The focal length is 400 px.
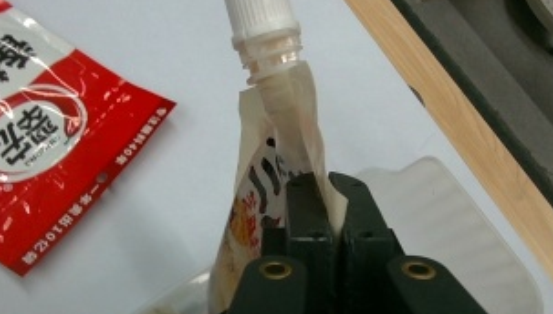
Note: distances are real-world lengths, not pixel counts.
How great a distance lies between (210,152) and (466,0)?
5.328 ft

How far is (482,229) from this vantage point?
26.0 cm

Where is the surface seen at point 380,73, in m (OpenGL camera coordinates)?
(0.108, 0.086, -0.414)

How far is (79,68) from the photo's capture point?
32.3 cm

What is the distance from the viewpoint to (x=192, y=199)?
301 mm

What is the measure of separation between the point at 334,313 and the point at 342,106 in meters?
0.314

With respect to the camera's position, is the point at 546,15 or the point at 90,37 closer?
the point at 90,37

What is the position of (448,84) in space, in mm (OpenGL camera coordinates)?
(202, 84, -465)

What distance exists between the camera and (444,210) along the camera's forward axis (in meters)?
0.276

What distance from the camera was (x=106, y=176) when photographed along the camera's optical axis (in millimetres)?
280

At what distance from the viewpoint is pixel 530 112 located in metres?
1.393

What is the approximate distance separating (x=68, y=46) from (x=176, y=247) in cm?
18.6

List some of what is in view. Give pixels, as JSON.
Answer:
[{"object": "spouted pouch", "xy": [271, 157]}, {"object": "white screw cap", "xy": [258, 6]}]

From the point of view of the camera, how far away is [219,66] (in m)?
0.363

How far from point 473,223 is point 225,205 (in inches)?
7.05

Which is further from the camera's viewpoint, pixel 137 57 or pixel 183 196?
pixel 137 57

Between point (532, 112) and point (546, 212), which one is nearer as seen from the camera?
point (546, 212)

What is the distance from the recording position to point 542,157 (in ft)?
4.306
